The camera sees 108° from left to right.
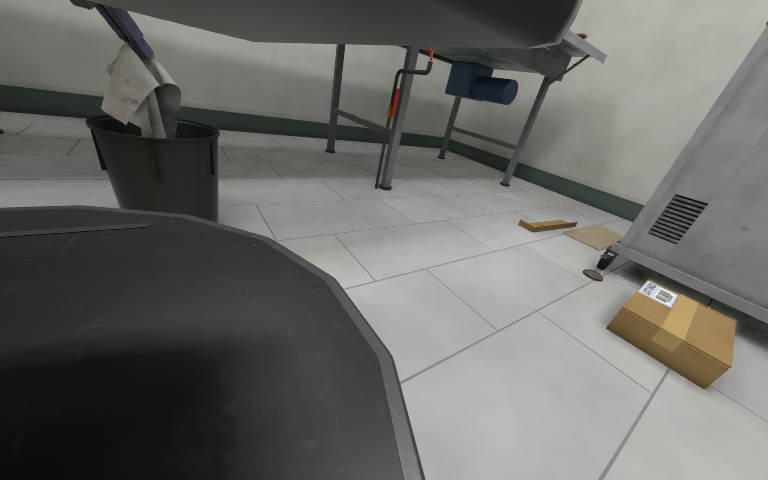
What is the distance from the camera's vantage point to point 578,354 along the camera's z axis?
644 millimetres

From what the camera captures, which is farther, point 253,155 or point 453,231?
point 253,155

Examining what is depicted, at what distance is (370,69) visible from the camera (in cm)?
220.9

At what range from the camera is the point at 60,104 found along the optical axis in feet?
4.673

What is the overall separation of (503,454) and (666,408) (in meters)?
0.406

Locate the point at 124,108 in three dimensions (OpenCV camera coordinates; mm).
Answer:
(-523, -265, 564)

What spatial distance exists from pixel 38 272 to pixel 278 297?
7.78 inches

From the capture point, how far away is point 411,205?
51.07 inches

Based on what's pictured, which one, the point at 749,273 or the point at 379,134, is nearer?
the point at 749,273

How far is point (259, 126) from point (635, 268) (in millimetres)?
2271

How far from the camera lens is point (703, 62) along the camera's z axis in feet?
4.971

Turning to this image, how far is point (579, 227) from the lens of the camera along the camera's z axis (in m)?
1.504

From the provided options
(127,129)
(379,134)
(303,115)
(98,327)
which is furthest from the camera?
(379,134)

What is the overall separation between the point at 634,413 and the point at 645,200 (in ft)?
5.937

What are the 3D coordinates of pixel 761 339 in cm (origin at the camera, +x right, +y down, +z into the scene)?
(115.8, 30.5, 85.9)

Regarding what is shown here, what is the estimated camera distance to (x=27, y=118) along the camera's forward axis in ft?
4.331

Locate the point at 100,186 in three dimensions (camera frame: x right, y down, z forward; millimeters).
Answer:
(-905, -171, 894)

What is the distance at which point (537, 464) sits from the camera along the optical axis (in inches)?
16.53

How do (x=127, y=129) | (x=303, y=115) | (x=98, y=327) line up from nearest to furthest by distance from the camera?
(x=98, y=327)
(x=127, y=129)
(x=303, y=115)

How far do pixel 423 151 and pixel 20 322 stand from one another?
8.846 feet

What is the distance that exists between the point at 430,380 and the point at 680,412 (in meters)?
0.514

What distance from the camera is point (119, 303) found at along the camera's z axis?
0.748 feet

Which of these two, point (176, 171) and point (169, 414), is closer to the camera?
point (169, 414)
